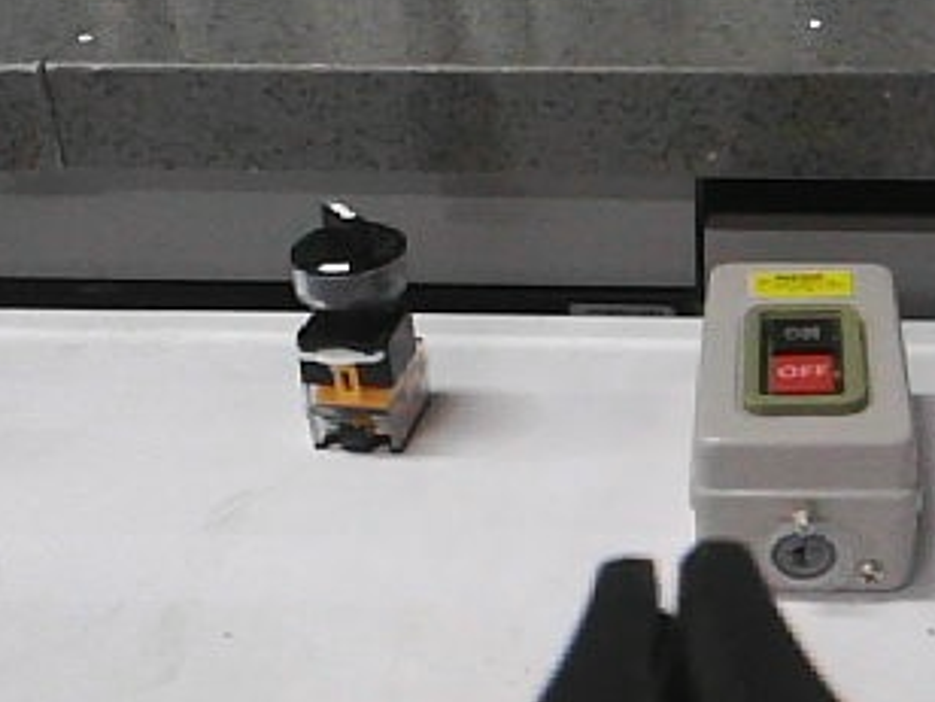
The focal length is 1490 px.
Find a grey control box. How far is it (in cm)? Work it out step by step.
Position in the image: (802, 442)
Edge pixels: (696, 428), (912, 428)
Apparent size = 912 - 696 = 216 px
Real size ≈ 5.5 cm
Depth = focal length × real size / apparent size = 1490 × 5.5 / 216 = 37.9 cm
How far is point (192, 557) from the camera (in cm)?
41.9
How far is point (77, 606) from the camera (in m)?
0.40
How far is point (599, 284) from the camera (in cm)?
54.6
